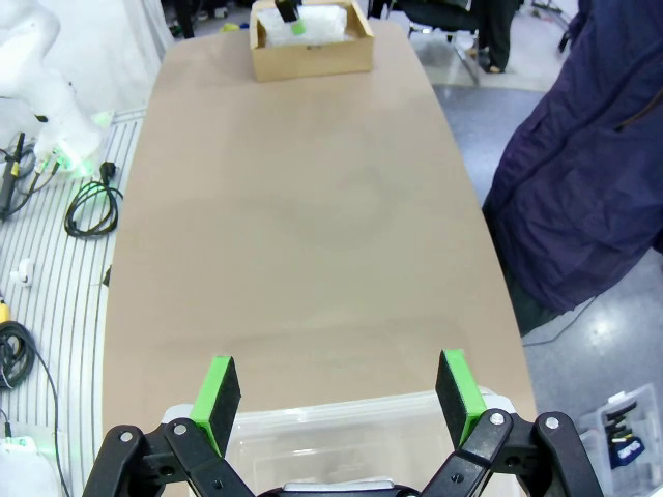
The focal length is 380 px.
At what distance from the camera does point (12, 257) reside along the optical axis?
688 mm

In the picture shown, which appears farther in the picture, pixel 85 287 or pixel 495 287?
pixel 85 287

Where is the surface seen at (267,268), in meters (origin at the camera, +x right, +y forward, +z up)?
(-0.092, 0.529, -0.018)

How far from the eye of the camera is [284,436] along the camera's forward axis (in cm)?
42.9

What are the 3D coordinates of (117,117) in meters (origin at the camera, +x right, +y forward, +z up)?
(-0.594, 0.879, 0.383)

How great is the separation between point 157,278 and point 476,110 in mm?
2019

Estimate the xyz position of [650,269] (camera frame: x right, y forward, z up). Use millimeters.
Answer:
(1773, 1575, -75)

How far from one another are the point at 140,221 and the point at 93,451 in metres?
0.42

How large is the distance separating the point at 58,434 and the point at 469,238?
80.9 centimetres

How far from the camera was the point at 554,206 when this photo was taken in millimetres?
530

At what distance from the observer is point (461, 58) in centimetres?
222.0

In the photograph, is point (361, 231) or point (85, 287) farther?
point (85, 287)

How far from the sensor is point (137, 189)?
595 mm

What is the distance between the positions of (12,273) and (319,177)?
2.230ft

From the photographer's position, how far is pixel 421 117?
0.67 metres

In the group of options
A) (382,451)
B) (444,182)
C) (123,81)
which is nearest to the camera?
(382,451)

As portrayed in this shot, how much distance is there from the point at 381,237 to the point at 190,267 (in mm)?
286

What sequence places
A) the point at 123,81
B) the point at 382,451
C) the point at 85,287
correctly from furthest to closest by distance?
the point at 123,81 → the point at 85,287 → the point at 382,451

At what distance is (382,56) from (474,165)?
1179 millimetres

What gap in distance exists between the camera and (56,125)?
68.7 centimetres

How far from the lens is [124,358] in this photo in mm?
464

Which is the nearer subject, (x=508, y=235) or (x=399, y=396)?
(x=399, y=396)

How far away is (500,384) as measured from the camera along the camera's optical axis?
0.45 metres
